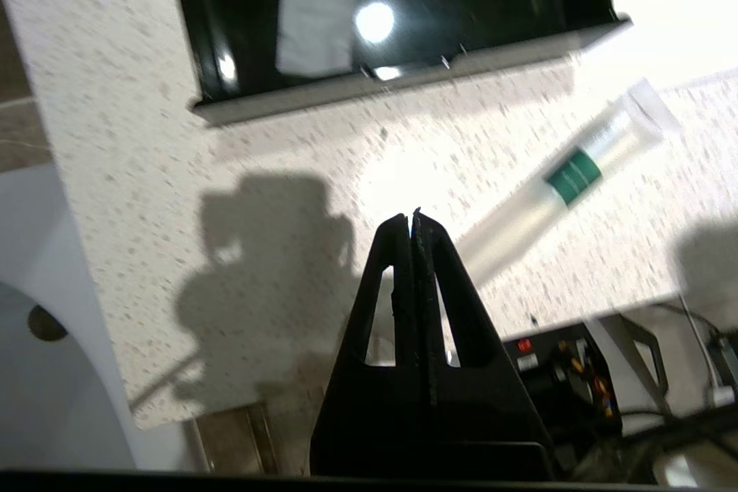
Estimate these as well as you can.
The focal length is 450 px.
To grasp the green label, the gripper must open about 3 cm.
